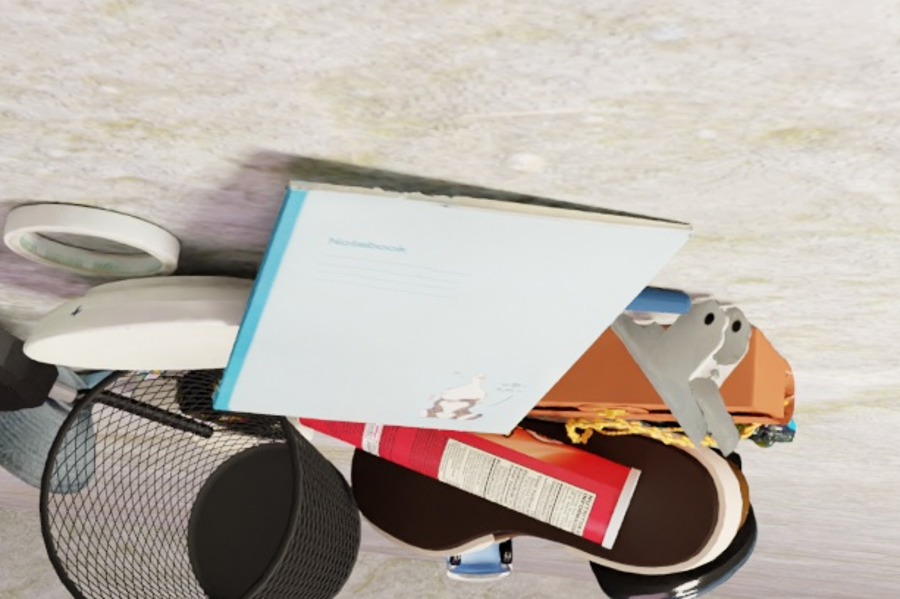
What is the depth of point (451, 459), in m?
0.833
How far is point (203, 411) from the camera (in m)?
1.154
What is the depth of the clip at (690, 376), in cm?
70.0
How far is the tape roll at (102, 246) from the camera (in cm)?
71.8
